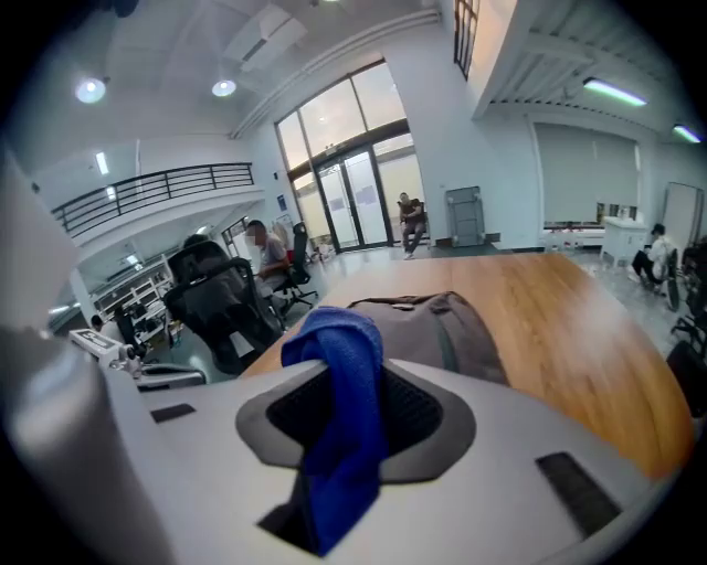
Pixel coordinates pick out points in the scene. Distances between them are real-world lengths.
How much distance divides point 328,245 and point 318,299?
2.703 metres

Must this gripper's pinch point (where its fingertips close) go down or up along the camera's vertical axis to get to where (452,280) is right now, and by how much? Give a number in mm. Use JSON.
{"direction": "up", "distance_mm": 43}

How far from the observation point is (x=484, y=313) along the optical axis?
0.348m

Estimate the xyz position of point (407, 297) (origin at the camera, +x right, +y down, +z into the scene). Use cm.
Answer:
(13.7, 5.1, 42.3)

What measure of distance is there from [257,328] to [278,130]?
19.214ft

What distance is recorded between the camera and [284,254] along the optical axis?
5.993 feet

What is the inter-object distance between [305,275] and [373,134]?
3.477 meters

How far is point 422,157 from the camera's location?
8.876 feet

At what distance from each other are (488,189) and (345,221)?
3365mm

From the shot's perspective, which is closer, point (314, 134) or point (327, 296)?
point (327, 296)

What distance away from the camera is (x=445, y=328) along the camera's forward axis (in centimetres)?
19.0

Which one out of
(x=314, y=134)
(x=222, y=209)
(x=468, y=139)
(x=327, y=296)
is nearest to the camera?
(x=327, y=296)

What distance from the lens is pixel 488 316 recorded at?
33.6 cm

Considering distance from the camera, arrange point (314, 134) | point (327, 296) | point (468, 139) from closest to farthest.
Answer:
1. point (327, 296)
2. point (468, 139)
3. point (314, 134)

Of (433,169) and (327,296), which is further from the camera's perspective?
(433,169)

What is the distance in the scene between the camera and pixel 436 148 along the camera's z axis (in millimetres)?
2492

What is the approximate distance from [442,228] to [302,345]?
363.6 cm

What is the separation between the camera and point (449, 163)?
8.248 ft

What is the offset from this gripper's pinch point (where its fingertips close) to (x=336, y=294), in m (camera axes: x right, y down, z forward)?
(-0.069, 0.013, 0.571)

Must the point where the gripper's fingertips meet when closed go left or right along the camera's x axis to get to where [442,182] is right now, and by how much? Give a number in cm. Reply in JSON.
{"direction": "right", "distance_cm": 168.4}

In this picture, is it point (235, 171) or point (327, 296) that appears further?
point (235, 171)

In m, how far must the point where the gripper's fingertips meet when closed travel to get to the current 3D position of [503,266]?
0.703

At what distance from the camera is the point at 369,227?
162.70 inches

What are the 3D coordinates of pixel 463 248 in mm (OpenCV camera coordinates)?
(2062, -554, 2823)

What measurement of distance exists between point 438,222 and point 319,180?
322.1cm

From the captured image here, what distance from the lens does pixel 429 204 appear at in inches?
119.64

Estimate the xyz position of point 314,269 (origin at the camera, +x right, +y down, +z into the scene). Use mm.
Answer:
(-970, -195, 3914)
